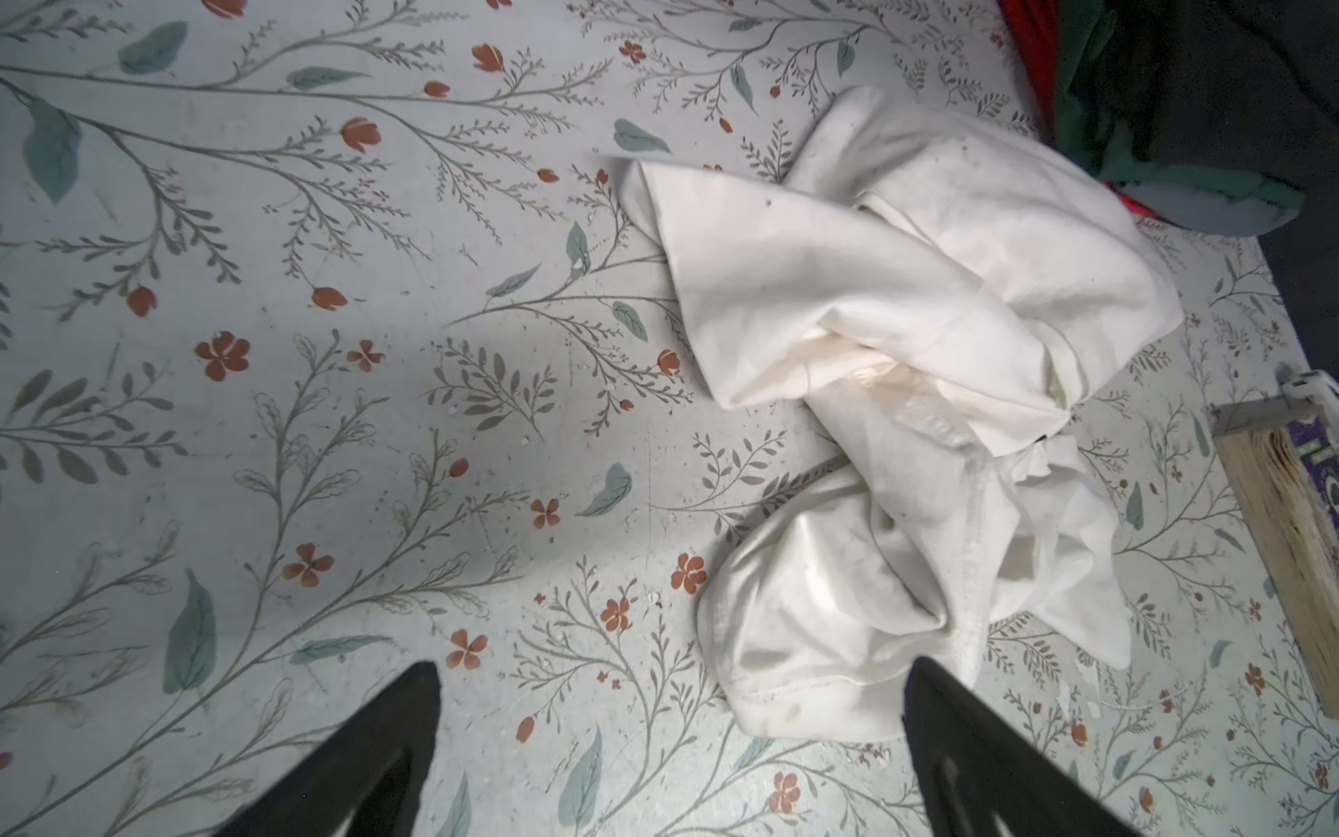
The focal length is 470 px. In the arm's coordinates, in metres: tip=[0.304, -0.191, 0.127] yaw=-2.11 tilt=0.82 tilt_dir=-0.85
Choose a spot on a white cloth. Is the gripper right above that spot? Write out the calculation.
White cloth: pixel (946, 309)
Spot straight below the gripper: (583, 635)
Offset right in the image ≈ 0.150 m
Offset up in the image ≈ 0.129 m
Image right, in the arm's axes = (cos(yaw), sin(yaw)) = (cos(-2.11), sin(-2.11)) = (-0.513, -0.858)
Image up, in the arm's axes = (-sin(yaw), cos(yaw)) = (0.858, -0.513)
Move = offset right × image right + offset up × image up = 0.150 × (-0.513, -0.858) + 0.129 × (0.858, -0.513) = (0.034, -0.195) m
Goal = tip + move = (0.304, -0.191) + (0.034, -0.195) = (0.338, -0.386) m
Distance to move = √(0.034² + (-0.195)²) = 0.198 m
Lined up (within 0.02 m)? 0.198 ≥ 0.02, so no
